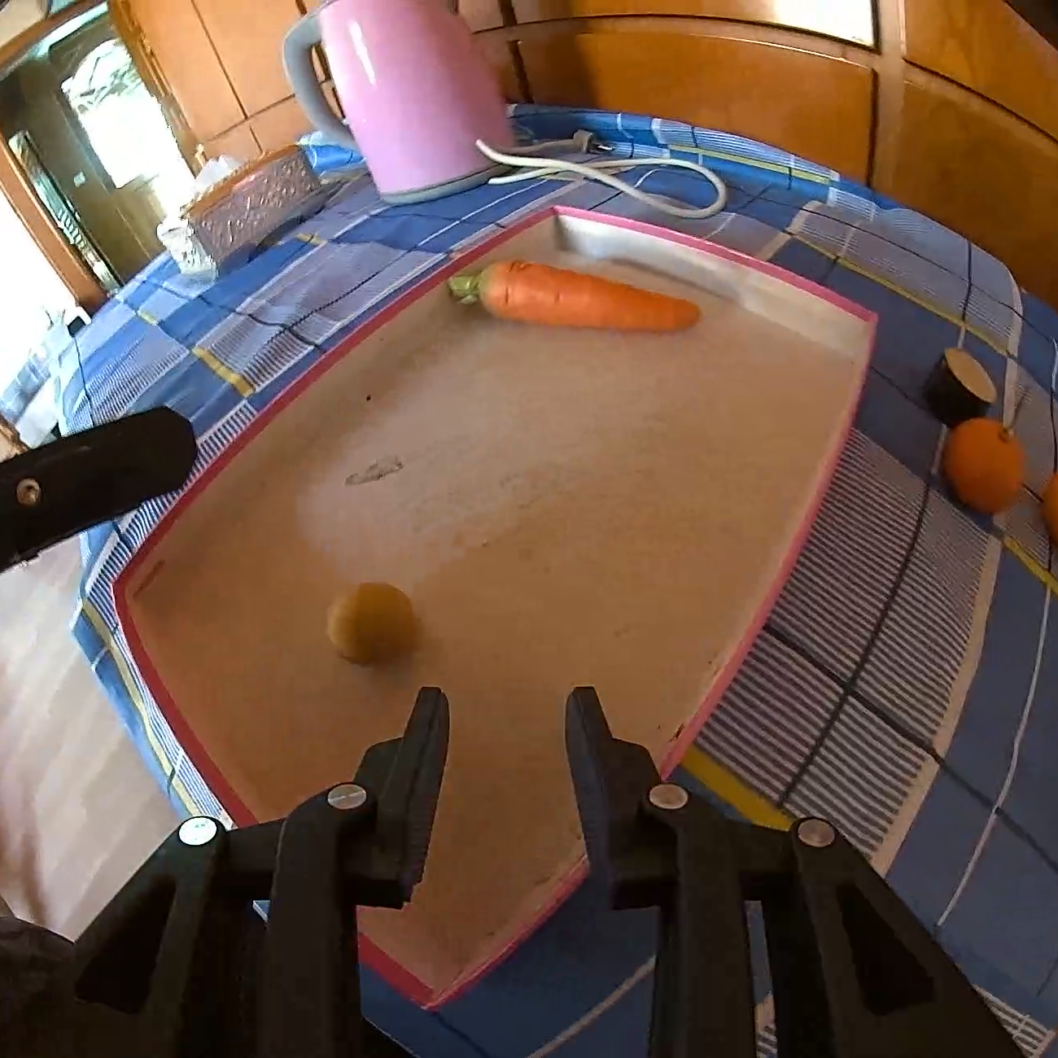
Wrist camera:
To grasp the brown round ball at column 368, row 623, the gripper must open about 0.027 metres.
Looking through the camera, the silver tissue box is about 0.361 metres away.
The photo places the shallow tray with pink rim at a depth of 0.167 metres.
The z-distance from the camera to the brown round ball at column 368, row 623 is 0.140 metres.
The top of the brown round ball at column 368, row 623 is 0.025 metres above the table.
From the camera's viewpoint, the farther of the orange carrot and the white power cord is the white power cord.
